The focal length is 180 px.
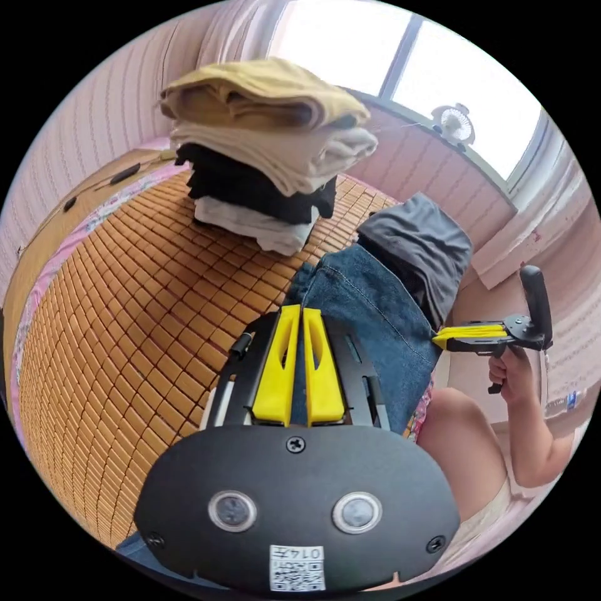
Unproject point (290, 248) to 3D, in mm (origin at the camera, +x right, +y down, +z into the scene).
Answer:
(-25, -102, 302)

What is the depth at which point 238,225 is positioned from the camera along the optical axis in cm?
29.5

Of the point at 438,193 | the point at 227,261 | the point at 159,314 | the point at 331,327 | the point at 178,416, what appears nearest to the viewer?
the point at 331,327

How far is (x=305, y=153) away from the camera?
14.5 centimetres

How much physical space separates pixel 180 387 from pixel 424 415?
0.37 m

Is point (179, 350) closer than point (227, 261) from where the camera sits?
Yes

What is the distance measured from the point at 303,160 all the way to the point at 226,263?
20.4cm

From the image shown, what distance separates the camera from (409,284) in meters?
0.26

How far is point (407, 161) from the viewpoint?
77.2cm

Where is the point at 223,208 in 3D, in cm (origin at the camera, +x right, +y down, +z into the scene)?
(-15.4, -18.8, 28.7)

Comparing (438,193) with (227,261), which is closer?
(227,261)

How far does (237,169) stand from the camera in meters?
0.20

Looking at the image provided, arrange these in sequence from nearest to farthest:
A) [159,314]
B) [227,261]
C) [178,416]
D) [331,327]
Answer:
[331,327] → [178,416] → [159,314] → [227,261]

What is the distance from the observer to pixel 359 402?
0.209 ft

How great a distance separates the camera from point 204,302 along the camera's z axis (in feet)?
0.79

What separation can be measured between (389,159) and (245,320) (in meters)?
1.28

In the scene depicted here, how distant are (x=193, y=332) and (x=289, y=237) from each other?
0.22 m

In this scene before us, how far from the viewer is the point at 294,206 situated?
0.845 feet

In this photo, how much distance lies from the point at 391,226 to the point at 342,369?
0.29 metres

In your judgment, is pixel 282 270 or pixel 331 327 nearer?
pixel 331 327

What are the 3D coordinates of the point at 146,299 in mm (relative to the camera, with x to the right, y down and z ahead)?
(-258, -12, 220)

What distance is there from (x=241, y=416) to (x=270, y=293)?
0.736ft

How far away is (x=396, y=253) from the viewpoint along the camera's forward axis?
25.4 cm
